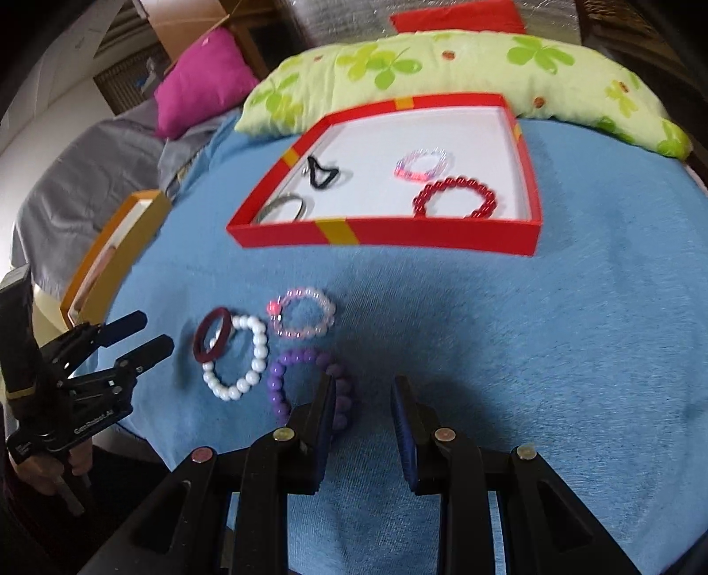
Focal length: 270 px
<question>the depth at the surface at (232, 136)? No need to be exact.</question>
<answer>51 centimetres.</answer>
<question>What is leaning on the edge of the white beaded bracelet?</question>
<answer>a dark red band</answer>
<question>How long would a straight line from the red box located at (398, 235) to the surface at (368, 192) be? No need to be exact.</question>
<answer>8 centimetres.</answer>
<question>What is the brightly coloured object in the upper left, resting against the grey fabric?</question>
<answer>It is a magenta pink cushion.</answer>
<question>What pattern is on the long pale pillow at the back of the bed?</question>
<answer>green flowers</answer>
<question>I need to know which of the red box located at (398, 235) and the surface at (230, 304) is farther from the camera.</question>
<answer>The surface at (230, 304).</answer>
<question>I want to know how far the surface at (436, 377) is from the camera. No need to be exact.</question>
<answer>13 centimetres.</answer>
